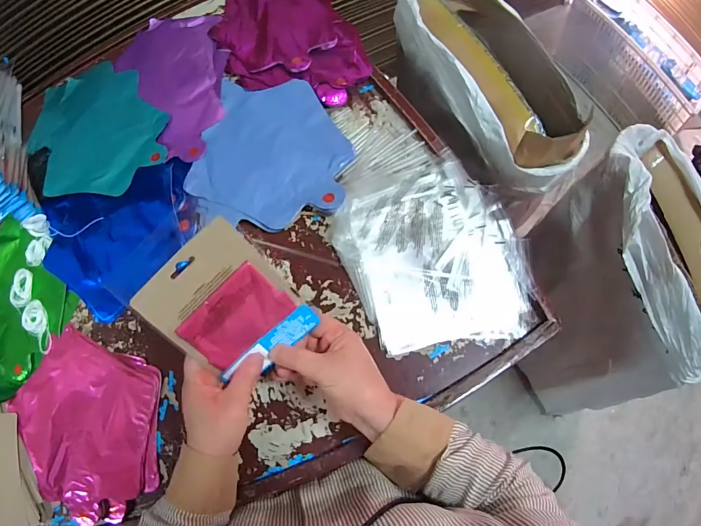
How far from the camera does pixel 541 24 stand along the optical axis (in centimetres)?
166.7

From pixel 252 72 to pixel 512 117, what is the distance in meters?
0.486

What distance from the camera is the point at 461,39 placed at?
76.4 centimetres

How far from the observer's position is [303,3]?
2.170 feet

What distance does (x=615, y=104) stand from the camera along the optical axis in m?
1.388

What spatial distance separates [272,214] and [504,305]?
1.050 feet

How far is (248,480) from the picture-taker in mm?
437

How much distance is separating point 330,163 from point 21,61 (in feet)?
2.309

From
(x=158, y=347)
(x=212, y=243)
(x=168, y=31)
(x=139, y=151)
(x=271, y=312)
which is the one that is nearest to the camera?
(x=212, y=243)

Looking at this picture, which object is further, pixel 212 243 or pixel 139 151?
pixel 139 151

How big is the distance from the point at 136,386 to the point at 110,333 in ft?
0.287

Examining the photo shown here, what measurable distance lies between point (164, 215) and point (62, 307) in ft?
0.678

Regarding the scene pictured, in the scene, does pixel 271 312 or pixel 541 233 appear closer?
pixel 271 312

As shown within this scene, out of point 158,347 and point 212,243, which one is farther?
point 158,347

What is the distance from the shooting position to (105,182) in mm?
533

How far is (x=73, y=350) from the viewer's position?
1.527ft

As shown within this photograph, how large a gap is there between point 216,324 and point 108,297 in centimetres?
24.3

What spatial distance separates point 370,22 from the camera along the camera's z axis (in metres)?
1.102

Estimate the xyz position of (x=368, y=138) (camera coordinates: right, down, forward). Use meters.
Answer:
(0.031, -0.174, 0.578)

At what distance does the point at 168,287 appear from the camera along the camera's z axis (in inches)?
13.28

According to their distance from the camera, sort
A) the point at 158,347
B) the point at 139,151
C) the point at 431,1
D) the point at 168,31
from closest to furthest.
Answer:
the point at 158,347 → the point at 139,151 → the point at 168,31 → the point at 431,1

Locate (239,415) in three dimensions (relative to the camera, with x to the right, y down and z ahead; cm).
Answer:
(-9.8, 14.5, 36.6)

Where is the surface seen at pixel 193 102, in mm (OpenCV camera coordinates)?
(-236, -254, 588)
